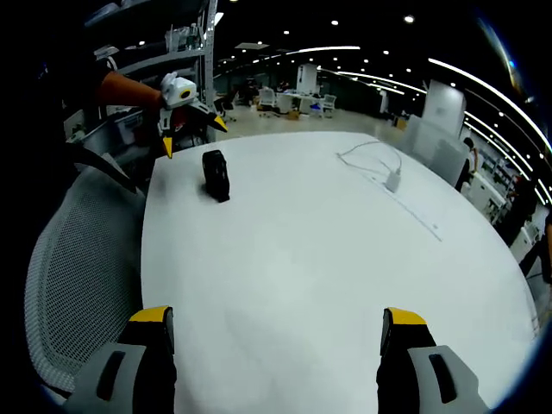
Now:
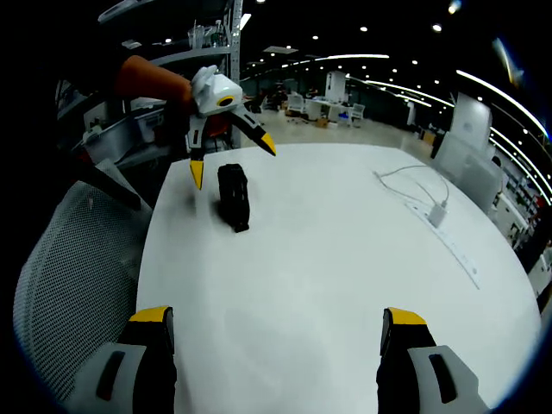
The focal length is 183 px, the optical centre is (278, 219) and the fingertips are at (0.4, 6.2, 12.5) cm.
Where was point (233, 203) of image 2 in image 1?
[216, 182]
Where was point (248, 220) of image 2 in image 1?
[228, 192]
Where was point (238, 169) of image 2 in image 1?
[219, 153]
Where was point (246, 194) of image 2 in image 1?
[226, 171]
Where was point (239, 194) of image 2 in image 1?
[220, 171]
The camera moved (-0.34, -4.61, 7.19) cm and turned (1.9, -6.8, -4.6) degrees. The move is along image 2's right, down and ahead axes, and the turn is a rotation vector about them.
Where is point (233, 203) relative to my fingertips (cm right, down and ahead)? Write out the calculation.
Match in image 1: (216, 182)
Lens distortion: too large to triangulate
Estimated depth ≈ 28.5 cm
Right of the camera ≈ -7.2 cm
Down from the camera ≈ -2.4 cm
From the fingertips = (right, down, depth) − fingertips = (-7.2, -2.4, 28.5) − (0.4, 6.2, 12.5) = (-7.6, -8.6, 16.0) cm
Between the fingers? no
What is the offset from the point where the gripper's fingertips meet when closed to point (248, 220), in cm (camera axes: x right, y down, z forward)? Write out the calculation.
Match in image 1: (228, 192)
Lens distortion: too large to triangulate
Estimated depth ≈ 29.0 cm
Right of the camera ≈ -4.9 cm
Down from the camera ≈ 0.2 cm
From the fingertips = (right, down, depth) − fingertips = (-4.9, 0.2, 29.0) − (0.4, 6.2, 12.5) = (-5.3, -6.0, 16.5) cm
Between the fingers? no
